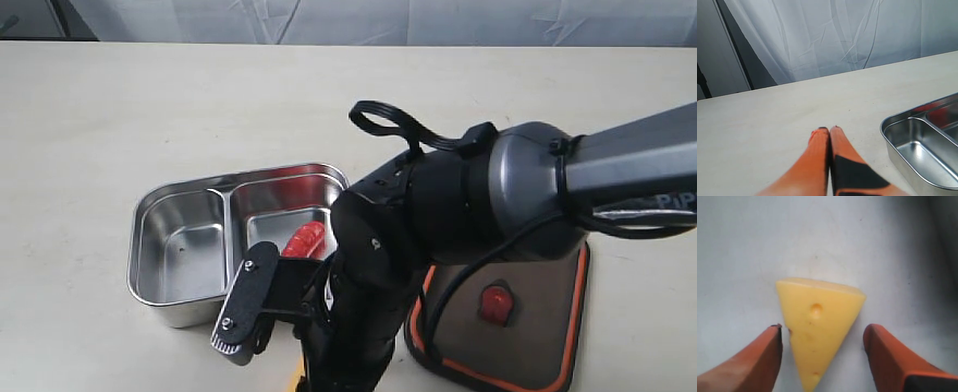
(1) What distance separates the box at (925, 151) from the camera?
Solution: Around 344 millimetres.
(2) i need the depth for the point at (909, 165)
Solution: It's roughly 261 millimetres from the lens.
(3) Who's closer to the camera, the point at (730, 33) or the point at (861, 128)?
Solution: It's the point at (861, 128).
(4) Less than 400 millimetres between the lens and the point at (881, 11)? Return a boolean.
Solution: false
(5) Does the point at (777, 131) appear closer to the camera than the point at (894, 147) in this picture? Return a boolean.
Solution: false
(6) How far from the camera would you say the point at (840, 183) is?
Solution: The depth is 65 millimetres.
